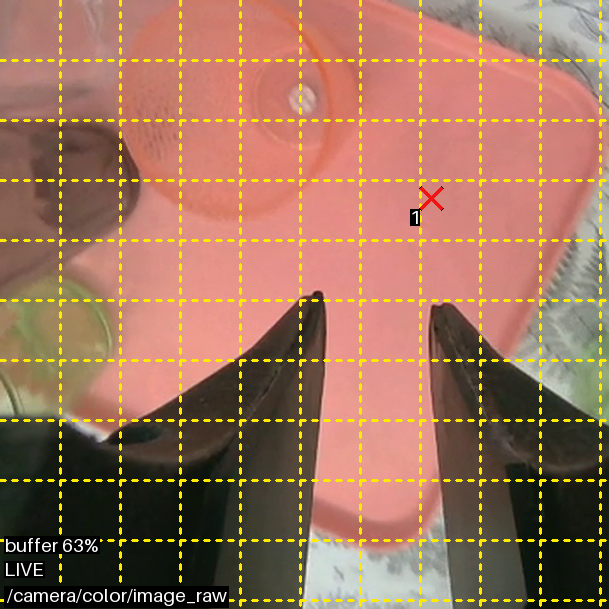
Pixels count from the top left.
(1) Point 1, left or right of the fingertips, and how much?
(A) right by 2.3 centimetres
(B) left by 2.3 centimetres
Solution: A
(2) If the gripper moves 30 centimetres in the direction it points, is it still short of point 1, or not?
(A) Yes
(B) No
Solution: B
